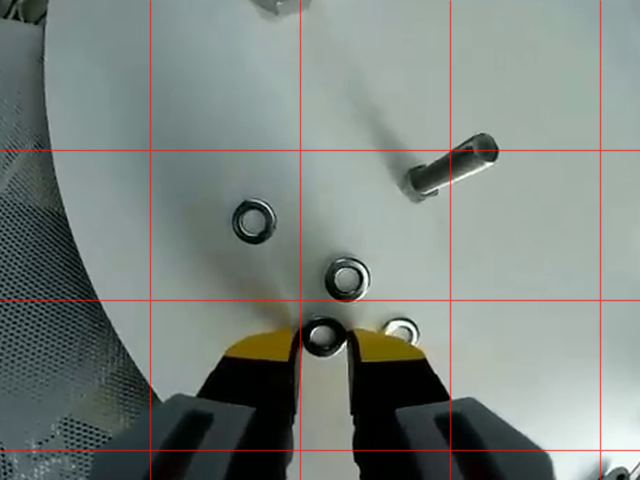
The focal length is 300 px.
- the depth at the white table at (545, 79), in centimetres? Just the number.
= 12.9
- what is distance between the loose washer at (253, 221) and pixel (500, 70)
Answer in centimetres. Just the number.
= 16.2
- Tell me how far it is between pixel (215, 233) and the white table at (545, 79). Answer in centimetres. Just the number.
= 21.8
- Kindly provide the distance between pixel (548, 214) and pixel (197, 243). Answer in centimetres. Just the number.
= 18.5
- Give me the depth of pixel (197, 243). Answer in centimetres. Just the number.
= 12.8
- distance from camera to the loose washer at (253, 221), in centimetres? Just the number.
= 12.8
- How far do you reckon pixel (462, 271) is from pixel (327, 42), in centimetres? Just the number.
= 13.3
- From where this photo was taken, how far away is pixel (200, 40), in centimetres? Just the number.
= 12.6
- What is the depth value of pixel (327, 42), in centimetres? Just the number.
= 12.7
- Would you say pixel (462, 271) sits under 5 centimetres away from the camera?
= No
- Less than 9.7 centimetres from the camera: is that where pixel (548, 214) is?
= No
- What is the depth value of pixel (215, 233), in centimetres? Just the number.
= 12.8
